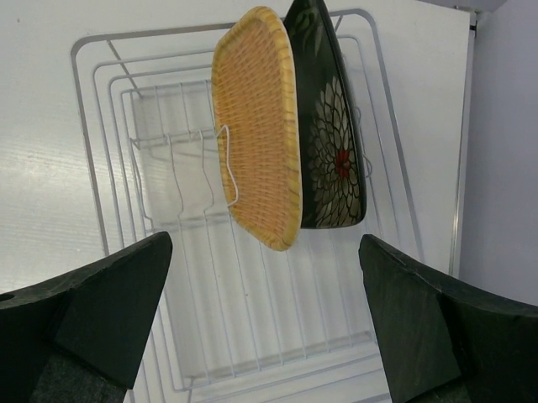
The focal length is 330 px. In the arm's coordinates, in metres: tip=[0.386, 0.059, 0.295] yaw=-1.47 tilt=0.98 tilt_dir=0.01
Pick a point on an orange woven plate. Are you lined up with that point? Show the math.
Orange woven plate: pixel (255, 98)
Going straight down, the gripper lands at: (246, 235)
Offset right in the picture ~ 0.002 m
Offset up in the picture ~ 0.121 m
Picture right, in the arm's axes = (cos(yaw), sin(yaw)) = (cos(-1.47), sin(-1.47)) = (0.101, -0.995)
Picture up, in the arm's axes = (-sin(yaw), cos(yaw)) = (0.995, 0.101)
Move = offset right * picture right + offset up * picture up = 0.002 * (0.101, -0.995) + 0.121 * (0.995, 0.101) = (0.121, 0.010) m
New position = tip + move = (0.386, 0.059) + (0.121, 0.010) = (0.507, 0.069) m
Distance to move = sqrt(0.121**2 + 0.010**2) = 0.121 m
Lined up (within 0.02 m)? 0.121 >= 0.02, so no
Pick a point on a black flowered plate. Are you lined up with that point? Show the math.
Black flowered plate: pixel (331, 153)
Going straight down, the gripper lands at: (246, 235)
Offset right in the picture ~ 0.072 m
Offset up in the picture ~ 0.074 m
Picture right, in the arm's axes = (cos(yaw), sin(yaw)) = (cos(-1.47), sin(-1.47)) = (0.101, -0.995)
Picture up, in the arm's axes = (-sin(yaw), cos(yaw)) = (0.995, 0.101)
Move = offset right * picture right + offset up * picture up = 0.072 * (0.101, -0.995) + 0.074 * (0.995, 0.101) = (0.081, -0.064) m
New position = tip + move = (0.386, 0.059) + (0.081, -0.064) = (0.467, -0.005) m
Distance to move = sqrt(0.081**2 + (-0.064)**2) = 0.103 m
Lined up (within 0.02 m)? 0.103 >= 0.02, so no
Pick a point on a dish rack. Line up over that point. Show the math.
Dish rack: pixel (253, 318)
Going straight down, the gripper lands at: (246, 235)
Offset right in the picture ~ 0.009 m
Offset up in the picture ~ -0.105 m
Picture right, in the arm's axes = (cos(yaw), sin(yaw)) = (cos(-1.47), sin(-1.47)) = (0.101, -0.995)
Picture up, in the arm's axes = (-sin(yaw), cos(yaw)) = (0.995, 0.101)
Move = offset right * picture right + offset up * picture up = 0.009 * (0.101, -0.995) + (-0.105) * (0.995, 0.101) = (-0.104, -0.020) m
New position = tip + move = (0.386, 0.059) + (-0.104, -0.020) = (0.282, 0.039) m
Distance to move = sqrt((-0.104)**2 + (-0.020)**2) = 0.106 m
Already lined up (within 0.02 m)? 0.106 >= 0.02, so no
